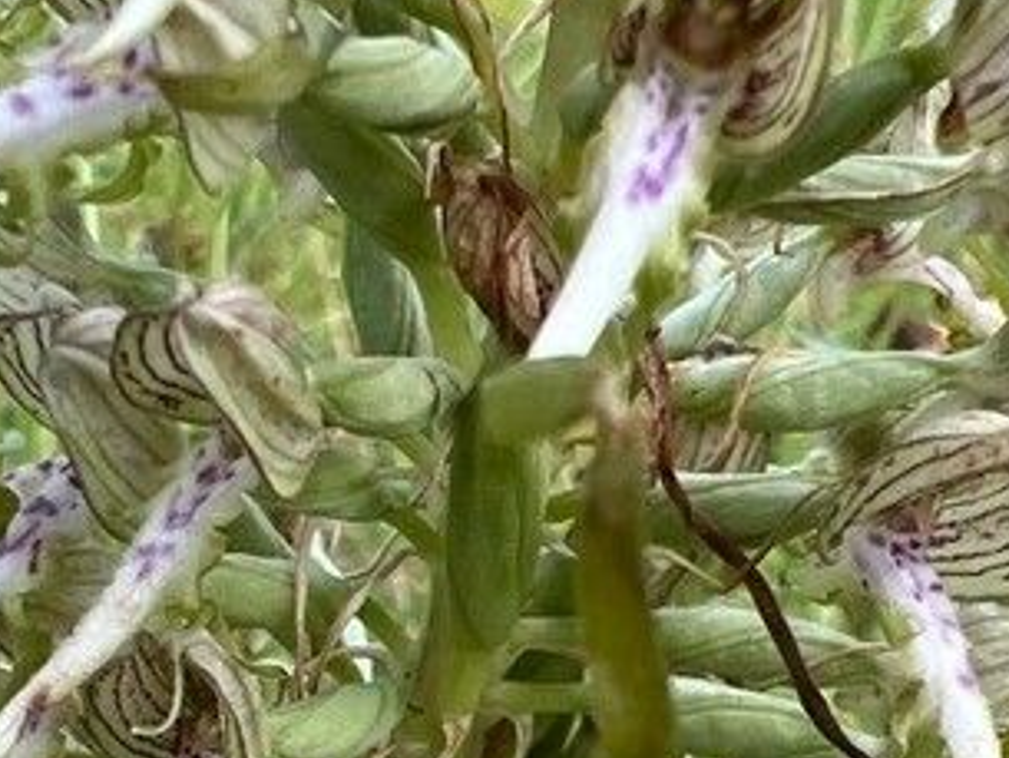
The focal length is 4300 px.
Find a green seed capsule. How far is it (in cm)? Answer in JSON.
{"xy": [808, 385], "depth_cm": 18.1}
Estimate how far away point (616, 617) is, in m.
0.143
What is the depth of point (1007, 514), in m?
0.180
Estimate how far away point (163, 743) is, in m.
0.181
